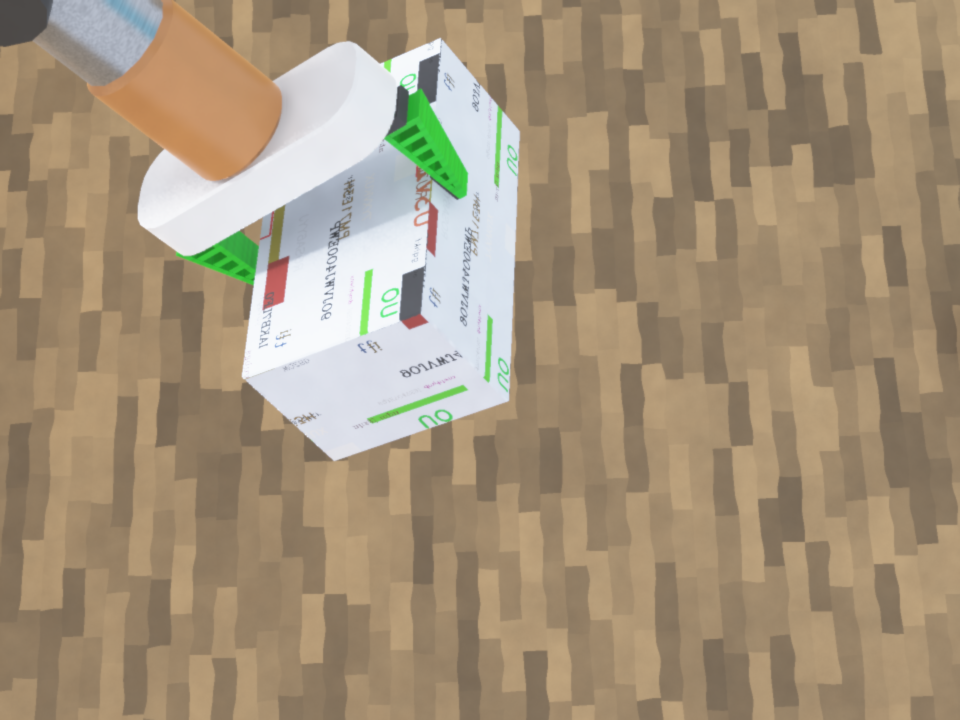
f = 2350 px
(1) In three-dimensional space, how far apart are the box at 393,280 and point 484,142?
A. 0.11m
B. 0.23m
C. 0.49m
Solution: A
(2) Of point 645,397 and point 375,83, which sits deeper in the scene?
A. point 645,397
B. point 375,83
Solution: A
(3) Estimate, in the real 3D scene, the distance from point 413,232 to point 26,610.
A. 1.32m
B. 1.91m
Solution: A
(4) Now determine: the box at 393,280 or point 26,610, which is farther from the camera?
A. the box at 393,280
B. point 26,610
Solution: B
(5) Compute the norm of the vector from point 375,83 to point 645,397.
A. 1.34m
B. 2.92m
C. 13.83m
D. 6.36m
Solution: A
(6) depth check: point 413,232 vs point 245,341, which is farther
A. point 245,341
B. point 413,232
Solution: A
(7) please estimate depth for point 822,64
A. 3.75m
B. 2.43m
C. 5.77m
Solution: B
(8) How far off is point 484,142 from whoever took this picture?
A. 1.05m
B. 1.88m
C. 0.32m
D. 0.58m
Solution: A
